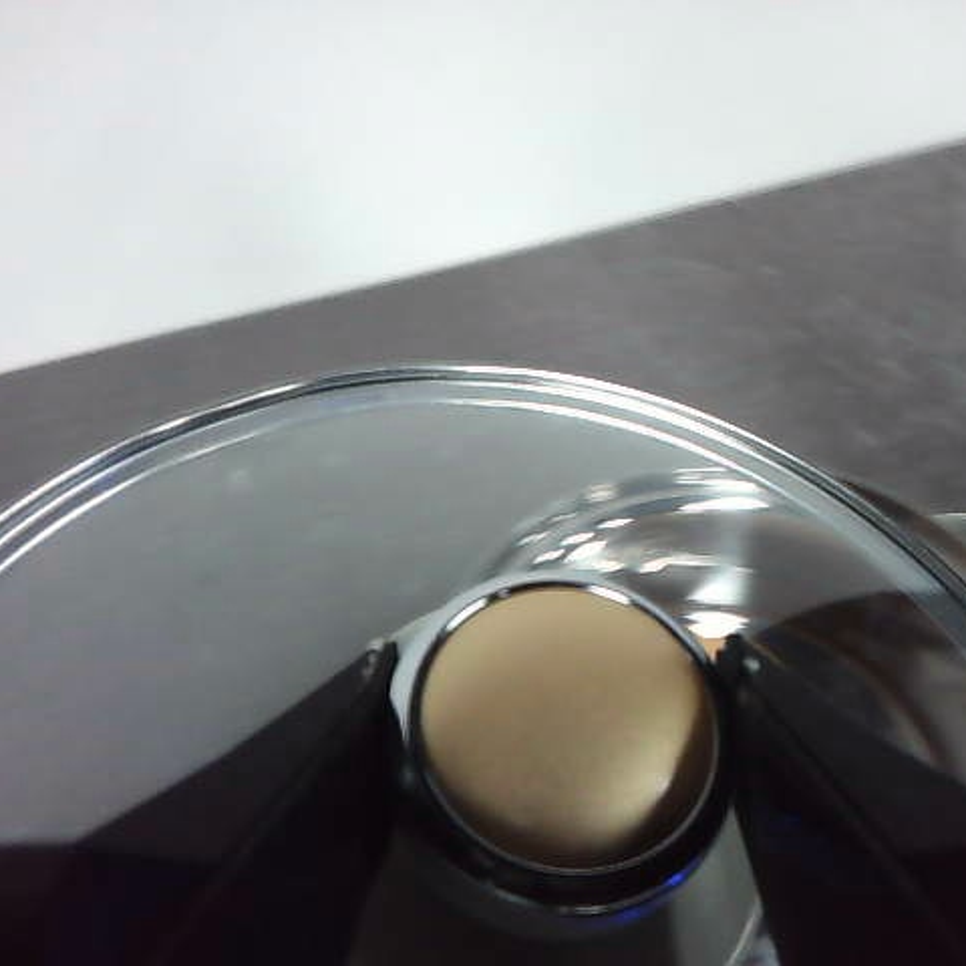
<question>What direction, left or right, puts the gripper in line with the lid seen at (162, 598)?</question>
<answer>Left</answer>
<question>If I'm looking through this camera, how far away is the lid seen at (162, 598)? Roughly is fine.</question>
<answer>175 millimetres</answer>
